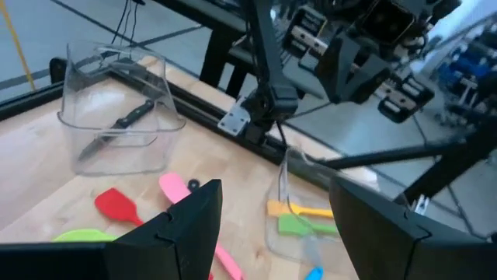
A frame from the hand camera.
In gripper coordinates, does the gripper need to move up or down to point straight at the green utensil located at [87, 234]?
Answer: Down.
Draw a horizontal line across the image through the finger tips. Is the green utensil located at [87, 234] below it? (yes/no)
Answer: Yes.
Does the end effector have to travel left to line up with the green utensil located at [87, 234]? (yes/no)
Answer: Yes.
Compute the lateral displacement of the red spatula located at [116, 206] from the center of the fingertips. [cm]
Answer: 20.6 cm left.
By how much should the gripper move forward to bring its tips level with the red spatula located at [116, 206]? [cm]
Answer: 21.3 cm.
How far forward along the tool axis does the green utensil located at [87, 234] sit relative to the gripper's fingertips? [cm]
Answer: 16.0 cm.
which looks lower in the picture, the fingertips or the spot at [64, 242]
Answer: The spot at [64, 242].
